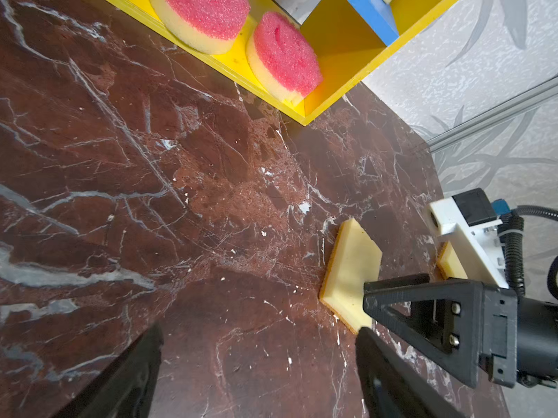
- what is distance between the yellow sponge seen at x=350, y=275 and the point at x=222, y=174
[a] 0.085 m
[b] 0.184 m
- [b]
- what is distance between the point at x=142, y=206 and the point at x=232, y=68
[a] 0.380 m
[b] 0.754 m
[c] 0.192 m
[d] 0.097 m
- [c]
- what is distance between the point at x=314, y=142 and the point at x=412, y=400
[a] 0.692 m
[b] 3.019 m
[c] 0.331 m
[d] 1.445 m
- [c]
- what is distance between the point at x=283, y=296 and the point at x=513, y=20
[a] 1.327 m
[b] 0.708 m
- [b]
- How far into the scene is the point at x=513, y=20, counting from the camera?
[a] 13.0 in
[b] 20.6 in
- [b]
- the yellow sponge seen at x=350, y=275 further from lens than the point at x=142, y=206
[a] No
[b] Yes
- [b]
